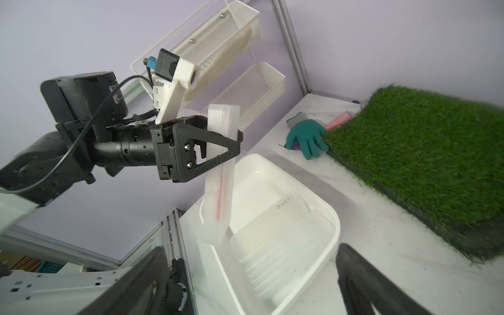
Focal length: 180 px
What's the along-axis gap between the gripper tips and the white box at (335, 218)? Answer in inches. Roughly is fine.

7 in

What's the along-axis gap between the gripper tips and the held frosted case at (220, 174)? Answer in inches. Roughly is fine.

6 in

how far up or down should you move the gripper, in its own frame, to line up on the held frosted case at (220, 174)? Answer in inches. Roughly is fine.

2 in down

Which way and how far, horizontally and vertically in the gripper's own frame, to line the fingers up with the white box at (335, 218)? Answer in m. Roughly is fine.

0.16 m right, 0.16 m down

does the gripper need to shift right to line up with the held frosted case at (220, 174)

no

